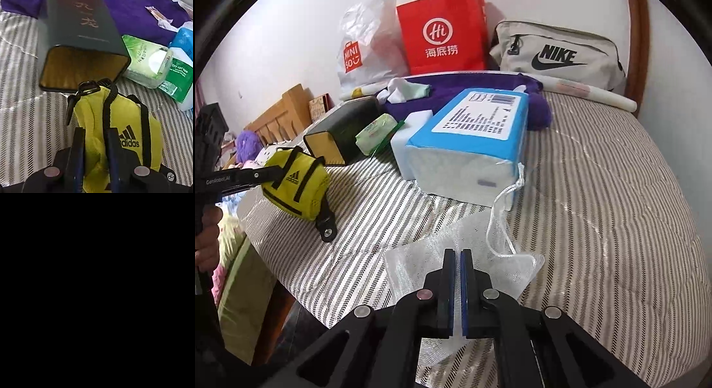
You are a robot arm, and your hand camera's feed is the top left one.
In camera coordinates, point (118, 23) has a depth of 0.28 m.
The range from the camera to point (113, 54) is 0.17 m.
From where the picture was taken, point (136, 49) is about 0.24 m away.
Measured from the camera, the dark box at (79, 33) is 0.17 m away.
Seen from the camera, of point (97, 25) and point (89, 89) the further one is point (97, 25).
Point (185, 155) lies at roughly 0.22 m from the camera.
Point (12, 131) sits 0.16 m from the camera.
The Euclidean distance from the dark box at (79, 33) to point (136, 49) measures 0.10 m.
